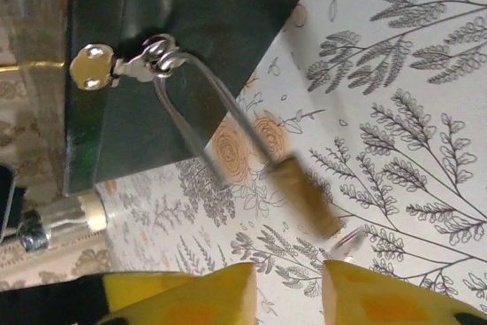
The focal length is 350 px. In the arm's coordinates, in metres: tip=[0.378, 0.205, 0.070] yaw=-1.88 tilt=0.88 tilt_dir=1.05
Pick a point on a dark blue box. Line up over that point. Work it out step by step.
Dark blue box: at (177, 14)
Where the gripper would land: (403, 213)
Gap right in the picture ≈ -0.060 m
Gap up in the picture ≈ 0.071 m
Picture right, in the arm's axes = (cos(yaw), sin(yaw)) = (cos(-1.88), sin(-1.88)) = (-0.304, -0.953)
Picture up, in the arm's axes = (-sin(yaw), cos(yaw)) = (0.953, -0.304)
Move = gap right × picture right + gap up × picture up = -0.060 × (-0.304, -0.953) + 0.071 × (0.953, -0.304) = (0.086, 0.036) m
Target = tip + move = (0.378, 0.205) + (0.086, 0.036) = (0.464, 0.241) m
Distance to move = √(0.086² + 0.036²) = 0.093 m
Lined up before the move (within 0.02 m)? 0.093 ≥ 0.02, so no
